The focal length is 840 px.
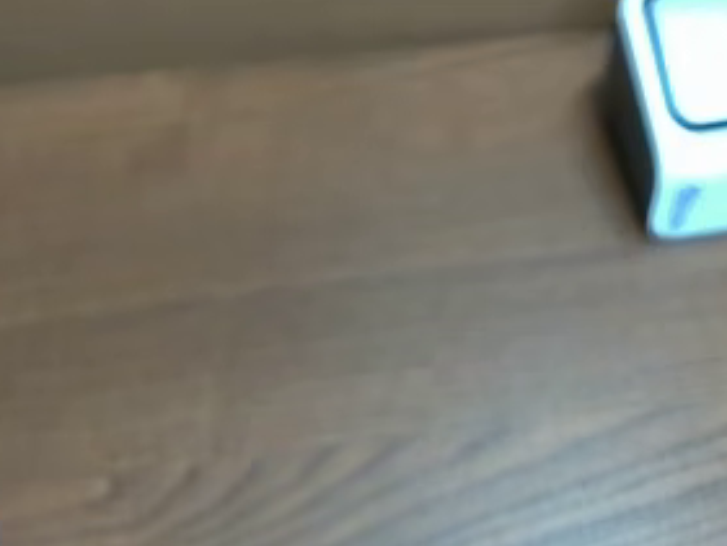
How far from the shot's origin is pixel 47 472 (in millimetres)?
403

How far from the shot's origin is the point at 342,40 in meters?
0.535

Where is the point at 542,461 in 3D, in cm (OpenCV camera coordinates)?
(8.4, 8.8, 39.1)

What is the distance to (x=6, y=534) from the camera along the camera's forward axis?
0.389m

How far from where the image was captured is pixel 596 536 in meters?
0.373

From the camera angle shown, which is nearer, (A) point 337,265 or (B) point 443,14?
(A) point 337,265

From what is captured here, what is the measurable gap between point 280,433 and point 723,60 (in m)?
0.289

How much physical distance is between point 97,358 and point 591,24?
1.188 ft

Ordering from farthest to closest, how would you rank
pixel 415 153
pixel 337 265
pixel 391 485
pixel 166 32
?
pixel 166 32
pixel 415 153
pixel 337 265
pixel 391 485

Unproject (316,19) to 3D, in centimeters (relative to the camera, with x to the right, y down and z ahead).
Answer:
(-2.8, -15.8, 52.0)

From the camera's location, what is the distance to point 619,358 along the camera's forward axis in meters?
0.415

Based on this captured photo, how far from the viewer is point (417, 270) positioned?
44.8 centimetres

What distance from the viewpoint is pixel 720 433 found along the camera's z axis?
393mm

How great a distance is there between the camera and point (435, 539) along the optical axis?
0.377m

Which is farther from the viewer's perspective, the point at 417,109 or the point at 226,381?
the point at 417,109

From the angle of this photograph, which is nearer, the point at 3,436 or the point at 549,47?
the point at 3,436

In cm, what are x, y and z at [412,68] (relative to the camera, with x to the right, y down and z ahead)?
(3.2, -12.9, 52.4)

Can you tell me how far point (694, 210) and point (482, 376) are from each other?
0.466 feet

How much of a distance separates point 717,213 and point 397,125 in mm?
190

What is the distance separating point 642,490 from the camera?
0.381 m

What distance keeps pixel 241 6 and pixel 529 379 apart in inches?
11.02

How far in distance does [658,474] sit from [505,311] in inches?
4.27

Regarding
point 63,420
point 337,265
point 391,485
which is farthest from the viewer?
point 337,265
